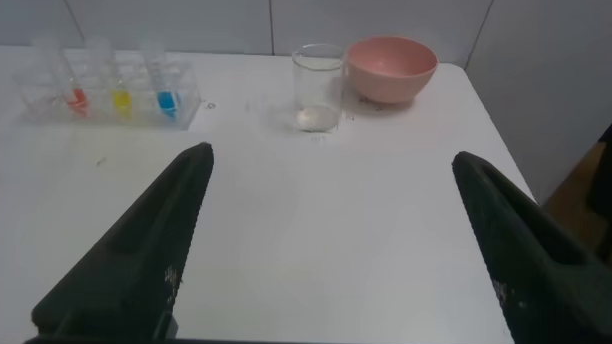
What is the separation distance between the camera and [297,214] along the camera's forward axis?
39.2 centimetres

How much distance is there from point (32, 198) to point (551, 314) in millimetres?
525

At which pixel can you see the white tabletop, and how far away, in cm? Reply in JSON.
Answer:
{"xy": [318, 219], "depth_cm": 38.7}

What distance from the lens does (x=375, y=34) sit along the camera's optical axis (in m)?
0.634

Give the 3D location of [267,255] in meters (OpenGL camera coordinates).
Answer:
(-0.042, -0.091, -0.353)

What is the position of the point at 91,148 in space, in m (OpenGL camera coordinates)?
(-0.315, 0.034, -0.473)

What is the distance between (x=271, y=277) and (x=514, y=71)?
65.9 centimetres

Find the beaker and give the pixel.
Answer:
(316,87)

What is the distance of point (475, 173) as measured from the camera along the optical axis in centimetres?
10.2

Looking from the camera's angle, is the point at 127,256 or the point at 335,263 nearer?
the point at 127,256

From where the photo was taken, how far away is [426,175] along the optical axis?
439 millimetres

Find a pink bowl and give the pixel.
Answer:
(390,68)

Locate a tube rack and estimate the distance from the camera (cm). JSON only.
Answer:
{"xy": [104, 92], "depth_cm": 50.4}

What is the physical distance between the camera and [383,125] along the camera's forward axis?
0.514m

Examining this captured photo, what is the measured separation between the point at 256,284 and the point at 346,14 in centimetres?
51.5

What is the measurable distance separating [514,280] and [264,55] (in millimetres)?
672

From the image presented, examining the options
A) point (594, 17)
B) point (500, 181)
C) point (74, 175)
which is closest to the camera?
point (500, 181)

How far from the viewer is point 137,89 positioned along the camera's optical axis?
1.553ft

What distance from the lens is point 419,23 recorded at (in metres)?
0.612

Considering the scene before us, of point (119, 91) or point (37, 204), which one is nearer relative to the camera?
point (37, 204)

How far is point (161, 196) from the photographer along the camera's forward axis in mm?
88
